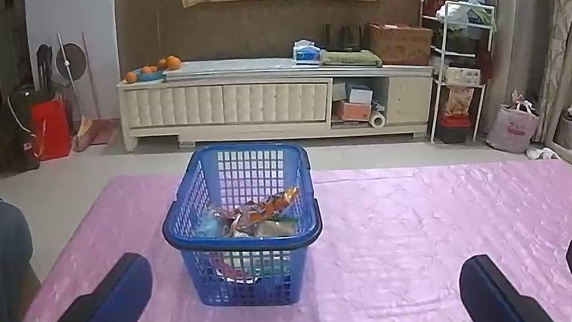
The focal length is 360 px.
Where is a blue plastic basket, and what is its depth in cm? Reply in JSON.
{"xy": [203, 260], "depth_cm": 37.1}
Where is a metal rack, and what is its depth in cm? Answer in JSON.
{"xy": [461, 70], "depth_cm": 177.8}
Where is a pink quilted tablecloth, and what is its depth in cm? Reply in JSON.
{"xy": [416, 255], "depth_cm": 50.8}
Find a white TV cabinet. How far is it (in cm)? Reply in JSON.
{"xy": [273, 101], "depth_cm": 178.9}
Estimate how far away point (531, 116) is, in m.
1.75
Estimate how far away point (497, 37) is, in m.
1.77
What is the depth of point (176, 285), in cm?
44.1
